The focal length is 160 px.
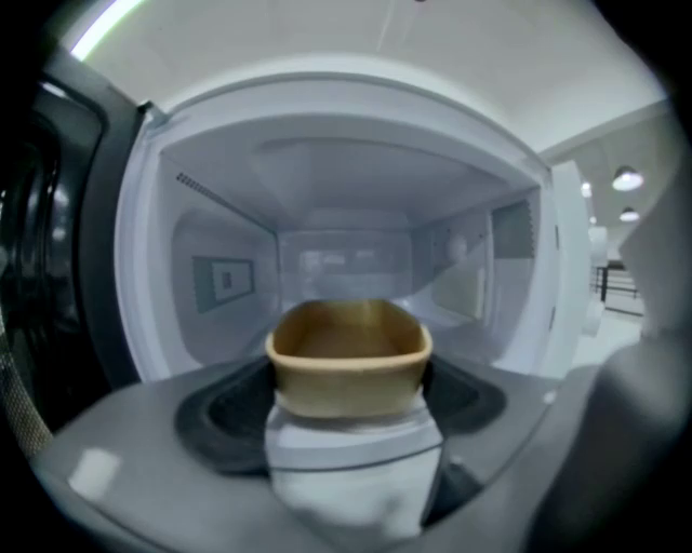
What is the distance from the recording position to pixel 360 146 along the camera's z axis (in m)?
0.087

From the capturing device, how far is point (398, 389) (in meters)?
0.067

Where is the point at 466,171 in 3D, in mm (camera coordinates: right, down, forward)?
(97, -88, 101)

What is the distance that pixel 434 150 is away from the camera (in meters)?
0.085

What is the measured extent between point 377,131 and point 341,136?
0.021 meters

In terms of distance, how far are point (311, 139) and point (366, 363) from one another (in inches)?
4.81

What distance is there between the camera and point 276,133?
0.068m

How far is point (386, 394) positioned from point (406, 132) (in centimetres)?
13.9

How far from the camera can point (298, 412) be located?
0.224ft

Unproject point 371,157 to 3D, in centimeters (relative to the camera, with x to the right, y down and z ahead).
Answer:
(1.7, -8.6, 9.9)

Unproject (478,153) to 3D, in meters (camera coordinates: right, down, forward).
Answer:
(0.090, -0.086, 0.077)

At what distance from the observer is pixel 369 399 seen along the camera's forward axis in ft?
0.219

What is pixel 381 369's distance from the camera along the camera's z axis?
0.063 m

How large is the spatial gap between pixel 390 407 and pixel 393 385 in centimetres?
1.6

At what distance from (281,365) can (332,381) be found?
0.023 metres

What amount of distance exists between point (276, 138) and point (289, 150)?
14 mm

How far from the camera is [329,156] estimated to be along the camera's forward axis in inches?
3.82

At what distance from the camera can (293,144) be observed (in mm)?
80
